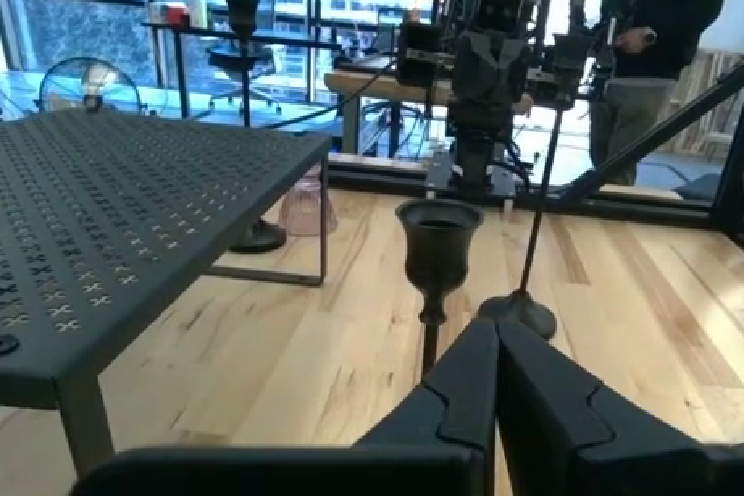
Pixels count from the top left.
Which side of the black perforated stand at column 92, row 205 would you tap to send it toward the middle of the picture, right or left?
left

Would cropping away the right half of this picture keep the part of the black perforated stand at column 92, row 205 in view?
yes

